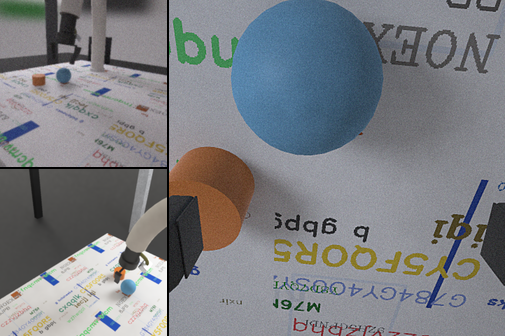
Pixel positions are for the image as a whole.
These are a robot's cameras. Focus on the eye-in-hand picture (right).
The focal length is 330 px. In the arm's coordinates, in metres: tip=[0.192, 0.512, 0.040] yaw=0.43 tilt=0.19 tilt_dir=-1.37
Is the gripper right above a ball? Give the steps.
Ball: at (307, 76)
Going straight down, the gripper lands at: (341, 146)
Error right in the picture ≈ -0.015 m
Error up in the picture ≈ 0.039 m
Picture right, in the arm's axes = (cos(yaw), sin(yaw)) = (cos(0.43), sin(0.43)) = (0.909, 0.417)
Picture up, in the arm's axes = (-sin(yaw), cos(yaw)) = (-0.417, 0.909)
Move = error right · picture right + error up · picture up = -0.015 · (0.909, 0.417) + 0.039 · (-0.417, 0.909) = (-0.030, 0.029) m
Target = tip + move = (0.192, 0.512) + (-0.030, 0.029) = (0.162, 0.541) m
Length of the move = √((-0.030)² + 0.029²) = 0.042 m
Lined up (within 0.02 m)? 0.042 ≥ 0.02, so no
